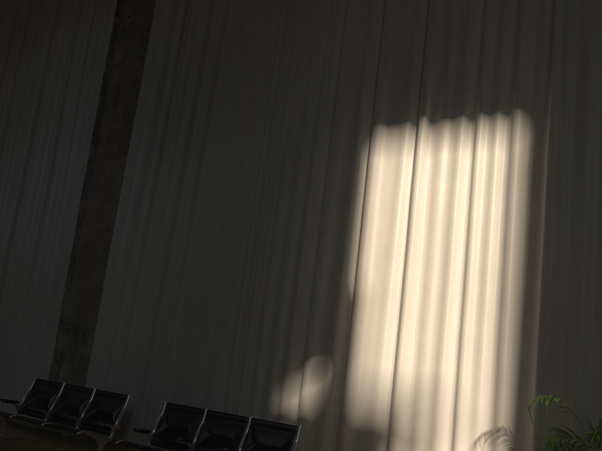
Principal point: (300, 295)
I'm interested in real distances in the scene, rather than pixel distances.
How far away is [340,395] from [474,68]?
13.4 ft

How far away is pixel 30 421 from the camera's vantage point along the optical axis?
6131mm

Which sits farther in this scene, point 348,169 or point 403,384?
point 348,169

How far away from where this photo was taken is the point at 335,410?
5.97 m

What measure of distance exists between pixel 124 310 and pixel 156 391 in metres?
1.43

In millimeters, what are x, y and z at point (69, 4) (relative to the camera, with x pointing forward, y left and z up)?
(9736, 4370, 5488)

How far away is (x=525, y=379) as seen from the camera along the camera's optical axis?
16.8ft

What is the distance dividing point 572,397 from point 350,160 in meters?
3.63

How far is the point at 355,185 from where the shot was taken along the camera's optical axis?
630 centimetres

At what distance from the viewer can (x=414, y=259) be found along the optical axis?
578cm

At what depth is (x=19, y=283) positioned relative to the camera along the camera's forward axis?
892 centimetres

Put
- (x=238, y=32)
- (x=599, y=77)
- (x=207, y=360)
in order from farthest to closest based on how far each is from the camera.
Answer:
(x=238, y=32), (x=207, y=360), (x=599, y=77)

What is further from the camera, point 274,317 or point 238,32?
point 238,32

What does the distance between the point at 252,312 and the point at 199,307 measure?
91cm

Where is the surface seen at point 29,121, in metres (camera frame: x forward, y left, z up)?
(9.67, 5.09, 3.25)

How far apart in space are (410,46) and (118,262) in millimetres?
5114

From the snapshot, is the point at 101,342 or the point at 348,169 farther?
the point at 101,342

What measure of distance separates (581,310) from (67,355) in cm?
731

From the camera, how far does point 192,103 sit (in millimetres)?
7765

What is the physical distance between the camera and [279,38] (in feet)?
23.6

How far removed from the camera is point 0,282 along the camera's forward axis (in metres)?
9.06

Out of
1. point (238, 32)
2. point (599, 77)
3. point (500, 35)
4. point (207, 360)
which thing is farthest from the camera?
point (238, 32)

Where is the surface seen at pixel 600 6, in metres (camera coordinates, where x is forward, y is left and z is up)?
(5.40, -3.13, 3.02)
